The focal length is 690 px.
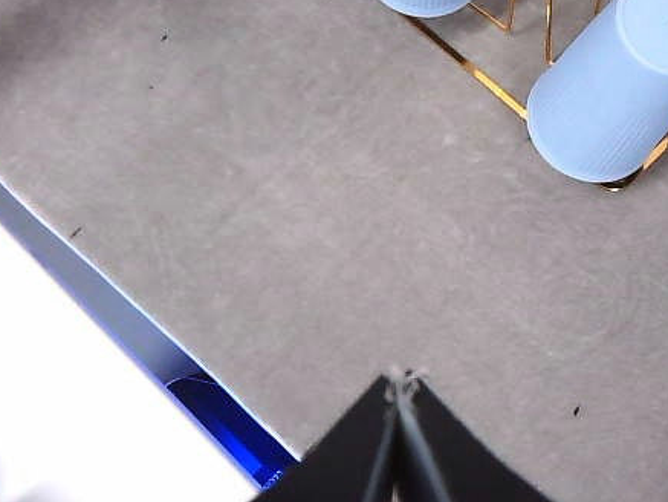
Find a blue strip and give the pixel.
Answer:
[51, 268]

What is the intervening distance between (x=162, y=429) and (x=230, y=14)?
0.984ft

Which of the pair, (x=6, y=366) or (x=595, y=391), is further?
(x=6, y=366)

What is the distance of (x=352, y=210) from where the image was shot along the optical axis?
0.464 metres

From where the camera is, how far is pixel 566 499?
389mm

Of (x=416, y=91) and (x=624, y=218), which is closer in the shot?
(x=624, y=218)

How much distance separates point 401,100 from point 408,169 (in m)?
0.053

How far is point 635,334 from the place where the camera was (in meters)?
0.410

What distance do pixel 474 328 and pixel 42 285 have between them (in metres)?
0.285

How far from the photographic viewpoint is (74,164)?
50.5 centimetres

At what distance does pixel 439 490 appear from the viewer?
0.087 meters

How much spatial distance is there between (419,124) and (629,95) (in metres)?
0.172

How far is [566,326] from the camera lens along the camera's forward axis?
418 millimetres

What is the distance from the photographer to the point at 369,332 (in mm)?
437

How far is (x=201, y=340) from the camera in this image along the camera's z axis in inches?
17.75

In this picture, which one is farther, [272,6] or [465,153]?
[272,6]

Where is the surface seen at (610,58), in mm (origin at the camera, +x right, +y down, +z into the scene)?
(132, -92, 319)

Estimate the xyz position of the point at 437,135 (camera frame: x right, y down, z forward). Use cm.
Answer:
(7.1, -8.0, 47.0)
